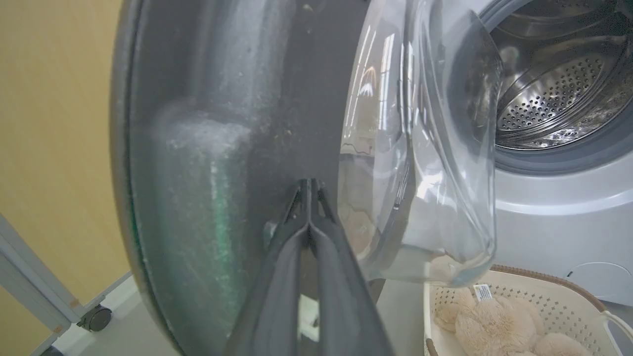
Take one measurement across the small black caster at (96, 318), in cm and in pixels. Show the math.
Real size ≈ 7.1 cm
Opposite edges: (86, 329), (107, 308)
Apparent size = √((107 − 86)² + (329 − 308)²) = 30 px
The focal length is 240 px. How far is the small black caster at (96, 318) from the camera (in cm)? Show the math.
Distance = focal length × real size / apparent size = 240 × 7.1 / 30 = 56.8 cm
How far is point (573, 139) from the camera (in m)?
0.414
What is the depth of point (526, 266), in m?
0.522
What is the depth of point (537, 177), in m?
0.444
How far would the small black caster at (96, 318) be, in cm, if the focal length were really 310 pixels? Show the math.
Distance = focal length × real size / apparent size = 310 × 7.1 / 30 = 73.4 cm
